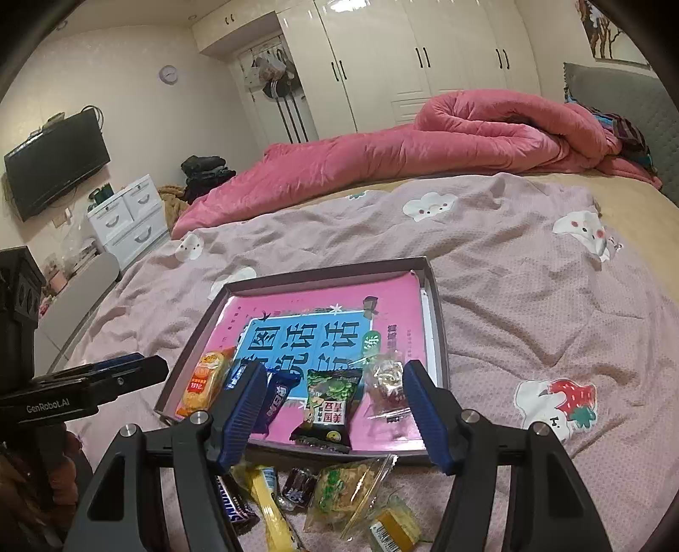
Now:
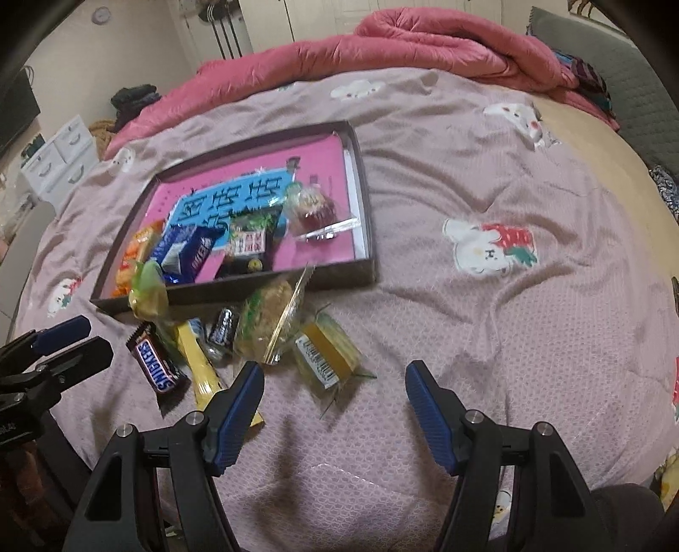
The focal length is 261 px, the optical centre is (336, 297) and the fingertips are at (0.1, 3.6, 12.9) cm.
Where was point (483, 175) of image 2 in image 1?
[556, 322]
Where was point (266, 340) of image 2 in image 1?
[343, 522]
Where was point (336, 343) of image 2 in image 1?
[404, 525]
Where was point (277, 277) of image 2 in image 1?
[357, 461]
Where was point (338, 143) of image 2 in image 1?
[415, 284]
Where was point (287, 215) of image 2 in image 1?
[366, 379]
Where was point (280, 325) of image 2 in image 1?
[358, 512]
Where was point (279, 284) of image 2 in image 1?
[359, 470]
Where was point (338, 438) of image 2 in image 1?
out of view
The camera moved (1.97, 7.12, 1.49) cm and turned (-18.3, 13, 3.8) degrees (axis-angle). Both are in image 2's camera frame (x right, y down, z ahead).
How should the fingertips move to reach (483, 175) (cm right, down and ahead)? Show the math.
In image 1: (556, 322)
Lens distortion: too large to triangulate
Depth ~ 22.1 cm
Right of the camera ~ 15.4 cm
Down from the camera ~ -12.8 cm
Offset = (right, down, depth) - fingertips = (15.4, -12.8, 22.1) - (0.1, 3.6, 12.9) = (15.3, -16.4, 9.2) cm
Between the fingers? no
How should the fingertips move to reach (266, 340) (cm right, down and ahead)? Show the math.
In image 1: (343, 522)
Lens distortion: too large to triangulate
Depth ~ 14.2 cm
Right of the camera ~ -3.9 cm
Down from the camera ~ 2.5 cm
Offset = (right, down, depth) - fingertips = (-3.9, 2.5, 14.2) - (0.1, 3.6, 12.9) = (-4.0, -1.1, 1.3) cm
Between the fingers? no
